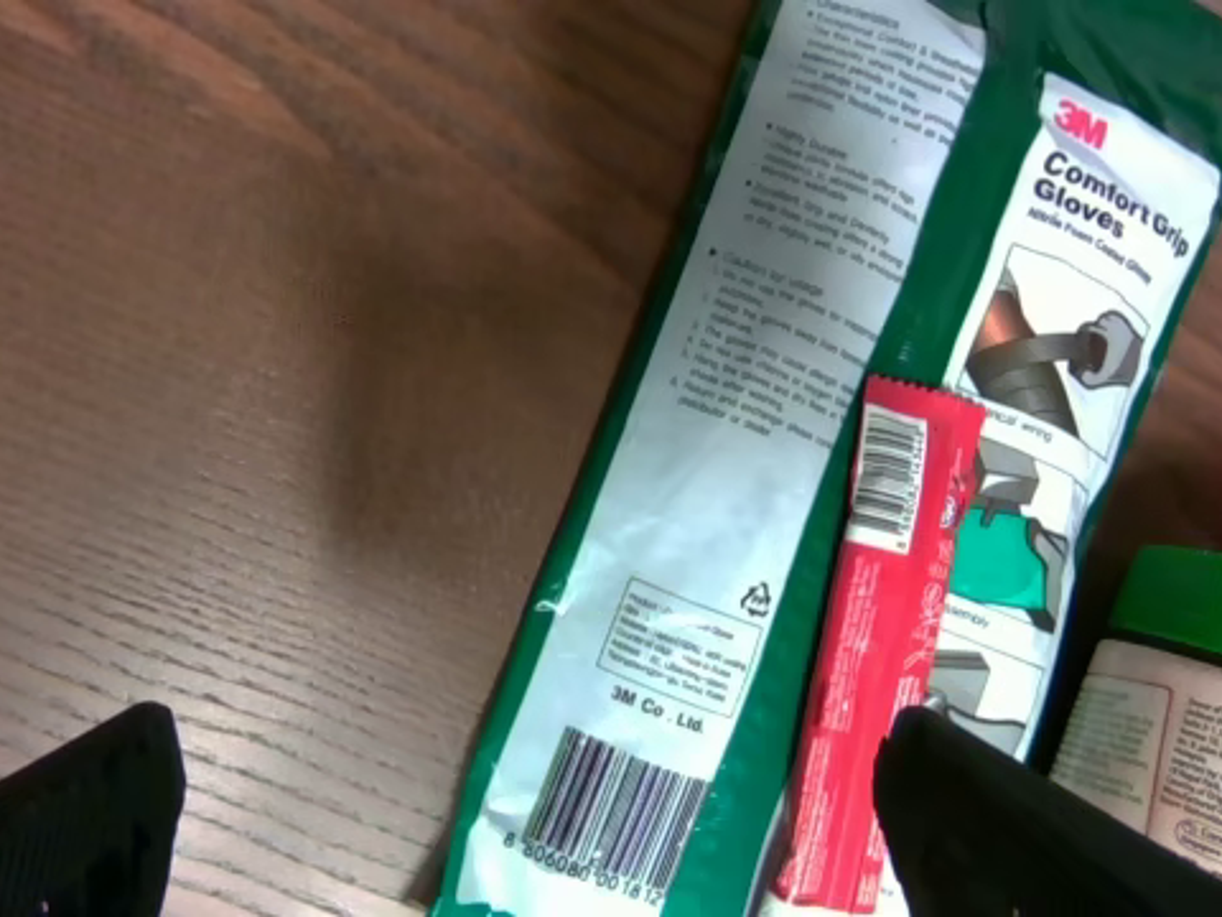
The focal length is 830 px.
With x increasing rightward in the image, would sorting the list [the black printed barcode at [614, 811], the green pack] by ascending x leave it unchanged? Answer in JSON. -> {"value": "yes"}
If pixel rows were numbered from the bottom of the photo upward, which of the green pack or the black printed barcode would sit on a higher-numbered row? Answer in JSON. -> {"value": "the green pack"}
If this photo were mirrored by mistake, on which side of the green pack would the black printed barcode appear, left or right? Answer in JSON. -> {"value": "right"}
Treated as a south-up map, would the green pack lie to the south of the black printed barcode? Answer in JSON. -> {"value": "yes"}
